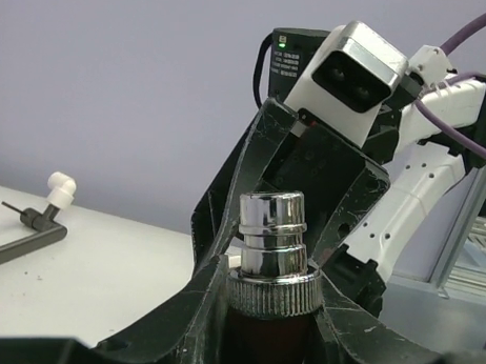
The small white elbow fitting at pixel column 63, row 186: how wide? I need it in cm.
about 5.2 cm

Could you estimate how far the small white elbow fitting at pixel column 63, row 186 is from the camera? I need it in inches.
about 28.0 in

